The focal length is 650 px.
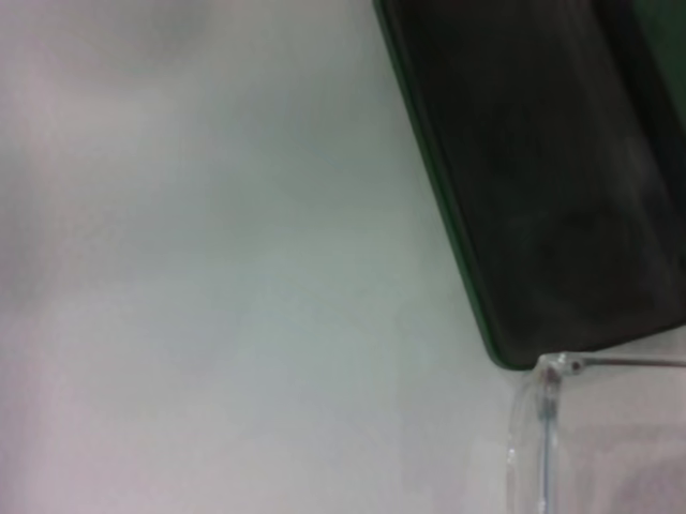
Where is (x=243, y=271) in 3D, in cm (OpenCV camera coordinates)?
(-3.9, 0.5, 23.6)

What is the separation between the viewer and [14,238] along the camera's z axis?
0.239 meters

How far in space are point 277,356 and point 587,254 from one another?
0.117 meters

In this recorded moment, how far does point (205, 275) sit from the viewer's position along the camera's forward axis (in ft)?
0.775

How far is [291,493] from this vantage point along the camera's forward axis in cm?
22.4

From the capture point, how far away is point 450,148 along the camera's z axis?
9.47 inches

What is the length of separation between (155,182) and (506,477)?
0.164m

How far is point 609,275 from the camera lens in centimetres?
23.3

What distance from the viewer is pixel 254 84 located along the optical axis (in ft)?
0.814

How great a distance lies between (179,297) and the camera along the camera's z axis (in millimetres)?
235

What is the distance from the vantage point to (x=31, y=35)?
25.2 centimetres

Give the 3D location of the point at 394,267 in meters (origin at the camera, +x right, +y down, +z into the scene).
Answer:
(0.016, 0.003, 0.236)

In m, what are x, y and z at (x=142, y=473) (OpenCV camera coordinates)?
(-0.072, 0.074, 0.225)

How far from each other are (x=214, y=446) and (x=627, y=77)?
0.667 ft

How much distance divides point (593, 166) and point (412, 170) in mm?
66

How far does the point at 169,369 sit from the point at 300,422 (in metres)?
0.050

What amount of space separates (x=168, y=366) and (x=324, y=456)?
6.3 cm

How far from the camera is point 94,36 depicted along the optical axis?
0.252 metres
